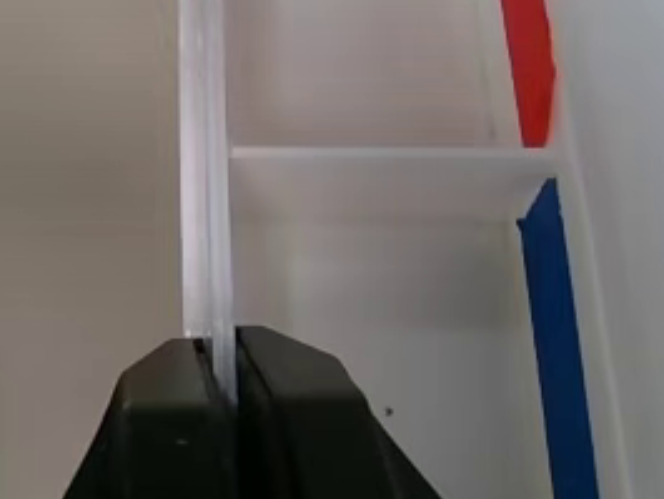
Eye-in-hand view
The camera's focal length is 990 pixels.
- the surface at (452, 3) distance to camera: 15.8 cm
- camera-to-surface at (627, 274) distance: 14.2 cm
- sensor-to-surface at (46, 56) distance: 15.1 cm
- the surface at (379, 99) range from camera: 15.1 cm
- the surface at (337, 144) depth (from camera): 14.5 cm
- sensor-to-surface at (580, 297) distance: 14.1 cm
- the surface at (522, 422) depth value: 13.6 cm
